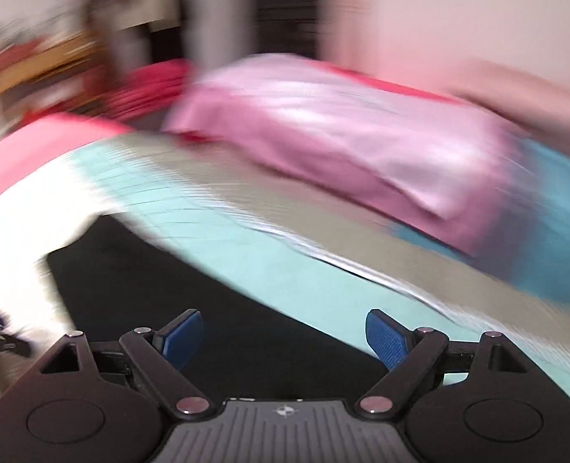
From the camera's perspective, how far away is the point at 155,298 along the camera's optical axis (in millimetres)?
301

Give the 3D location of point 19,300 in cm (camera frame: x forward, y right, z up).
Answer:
(29.7, -35.6, -8.9)

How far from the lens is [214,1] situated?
4.833ft

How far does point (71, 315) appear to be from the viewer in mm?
281

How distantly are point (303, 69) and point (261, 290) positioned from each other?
3.274 feet

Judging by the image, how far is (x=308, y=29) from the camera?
60.82 inches

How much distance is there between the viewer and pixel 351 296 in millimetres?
296

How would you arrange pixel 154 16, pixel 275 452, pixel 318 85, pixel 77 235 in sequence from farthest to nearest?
pixel 154 16 → pixel 318 85 → pixel 77 235 → pixel 275 452

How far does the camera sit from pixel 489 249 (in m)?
0.627

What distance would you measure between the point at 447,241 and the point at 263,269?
556mm

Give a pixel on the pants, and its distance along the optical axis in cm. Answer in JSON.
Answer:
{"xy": [193, 293], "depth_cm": 30.6}

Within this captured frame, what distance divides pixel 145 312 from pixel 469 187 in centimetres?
66.6

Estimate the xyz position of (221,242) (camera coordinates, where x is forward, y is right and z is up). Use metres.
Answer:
(0.363, -0.076, -0.013)

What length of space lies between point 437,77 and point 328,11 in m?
0.612

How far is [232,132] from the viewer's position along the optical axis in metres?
0.971

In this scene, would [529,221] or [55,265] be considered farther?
[529,221]

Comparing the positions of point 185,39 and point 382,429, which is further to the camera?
point 185,39

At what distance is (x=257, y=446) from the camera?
4.4 centimetres
